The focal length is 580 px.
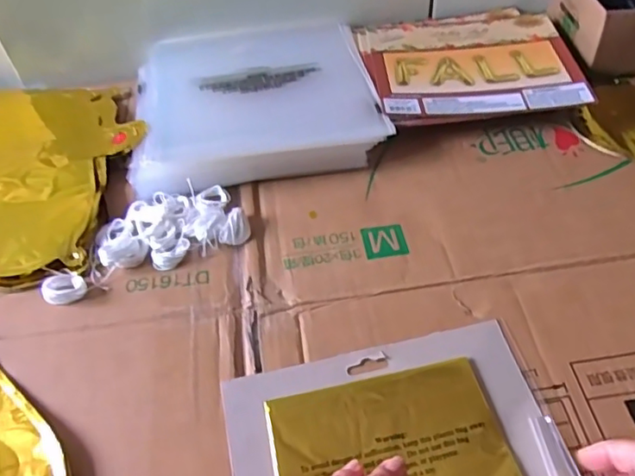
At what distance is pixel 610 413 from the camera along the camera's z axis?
14.43 inches

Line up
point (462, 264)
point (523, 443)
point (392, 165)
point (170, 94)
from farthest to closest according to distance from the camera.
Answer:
point (170, 94) > point (392, 165) > point (462, 264) > point (523, 443)

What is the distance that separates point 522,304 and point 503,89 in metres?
0.23

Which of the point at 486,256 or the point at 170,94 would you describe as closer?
the point at 486,256

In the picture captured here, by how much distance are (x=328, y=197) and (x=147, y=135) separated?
0.589 ft

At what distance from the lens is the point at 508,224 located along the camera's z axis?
46.9cm

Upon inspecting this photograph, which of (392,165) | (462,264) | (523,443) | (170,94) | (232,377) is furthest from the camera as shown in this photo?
(170,94)

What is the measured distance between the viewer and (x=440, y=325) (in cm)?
41.0

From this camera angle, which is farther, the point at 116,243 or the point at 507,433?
the point at 116,243

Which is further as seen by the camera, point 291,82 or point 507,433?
point 291,82

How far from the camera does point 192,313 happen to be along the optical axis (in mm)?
433

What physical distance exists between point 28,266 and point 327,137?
268 millimetres

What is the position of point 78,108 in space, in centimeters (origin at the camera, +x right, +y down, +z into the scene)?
(-25.2, -13.7, 61.4)

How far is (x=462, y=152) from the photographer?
21.06 inches

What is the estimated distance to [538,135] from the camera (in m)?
0.54

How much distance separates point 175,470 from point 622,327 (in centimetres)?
31.1

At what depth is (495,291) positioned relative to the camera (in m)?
0.43

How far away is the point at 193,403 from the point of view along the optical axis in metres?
0.38

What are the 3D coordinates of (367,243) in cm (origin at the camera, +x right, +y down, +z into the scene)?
(4.0, 0.4, 46.6)

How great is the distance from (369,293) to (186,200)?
0.18 metres

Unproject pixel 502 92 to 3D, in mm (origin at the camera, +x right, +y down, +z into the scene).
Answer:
(174, -137, 550)

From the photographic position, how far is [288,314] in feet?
1.40

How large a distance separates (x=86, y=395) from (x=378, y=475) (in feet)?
0.67
